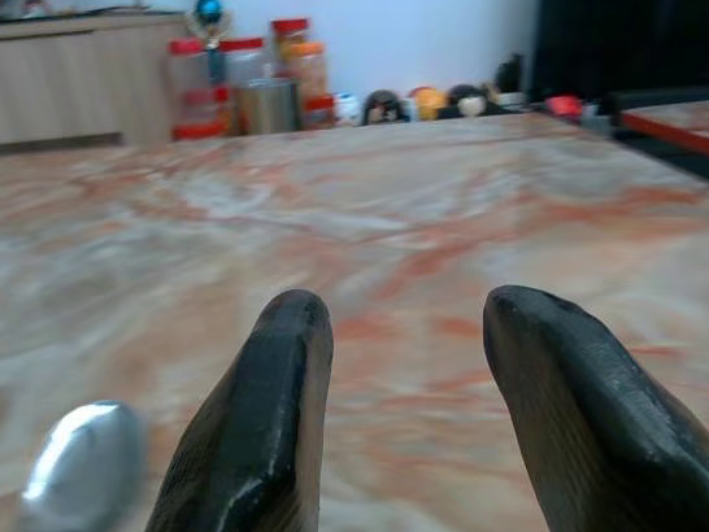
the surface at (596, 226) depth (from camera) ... 384 millimetres
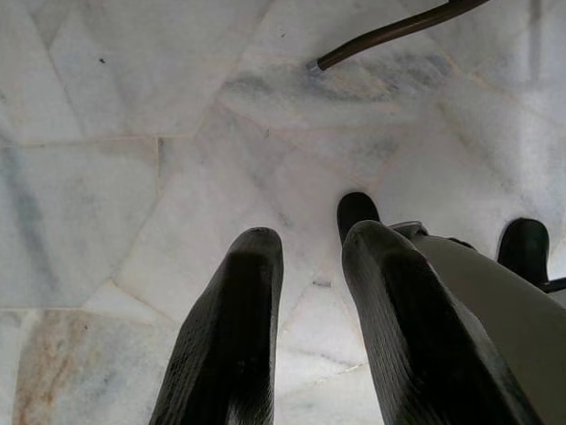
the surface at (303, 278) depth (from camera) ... 672 millimetres
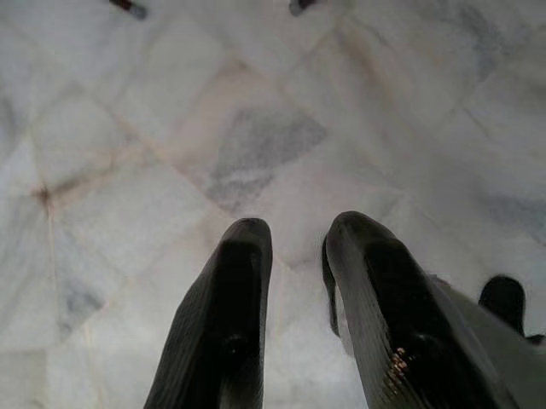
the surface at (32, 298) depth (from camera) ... 720 millimetres
